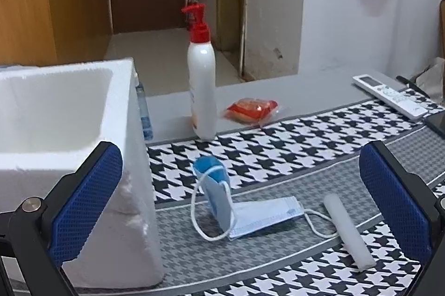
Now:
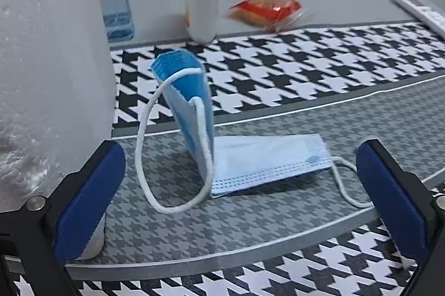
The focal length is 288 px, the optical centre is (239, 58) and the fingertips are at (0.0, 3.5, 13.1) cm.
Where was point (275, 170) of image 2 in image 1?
[267, 220]
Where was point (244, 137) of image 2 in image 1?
[246, 202]
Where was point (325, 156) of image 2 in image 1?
[299, 209]
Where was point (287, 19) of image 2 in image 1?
[268, 116]
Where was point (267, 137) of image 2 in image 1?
[261, 201]
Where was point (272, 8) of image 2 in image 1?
[256, 108]
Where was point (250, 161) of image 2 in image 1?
[252, 216]
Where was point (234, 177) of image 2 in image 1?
[242, 227]
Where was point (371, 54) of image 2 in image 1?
[334, 135]
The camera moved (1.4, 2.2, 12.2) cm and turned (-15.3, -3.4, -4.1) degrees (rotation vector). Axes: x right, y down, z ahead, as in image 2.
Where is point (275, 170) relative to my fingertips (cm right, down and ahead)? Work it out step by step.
In image 1: (267, 220)
Lens distortion: too large to triangulate
Estimated depth: about 17.7 cm
Right of the camera: about 2.3 cm
Down from the camera: about 7.3 cm
Offset = (right, down, depth) - fingertips = (2.3, 7.3, 17.7) - (0.0, 3.5, 13.1) = (2.3, 3.8, 4.6) cm
Would closing now pinch that exact spot? no
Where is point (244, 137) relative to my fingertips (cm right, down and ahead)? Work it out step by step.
In image 1: (246, 202)
Lens distortion: too large to triangulate
Estimated depth: about 20.3 cm
Right of the camera = (x - centre x) * depth / focal length = (244 - 239) * 20.3 / 288 = 0.4 cm
Down from the camera = (y - centre y) * depth / focal length = (137 - 58) * 20.3 / 288 = 5.6 cm
Offset = (right, down, depth) - fingertips = (0.4, 5.6, 20.3) - (0.0, 3.5, 13.1) = (0.4, 2.1, 7.2) cm
Would closing now pinch that exact spot? no
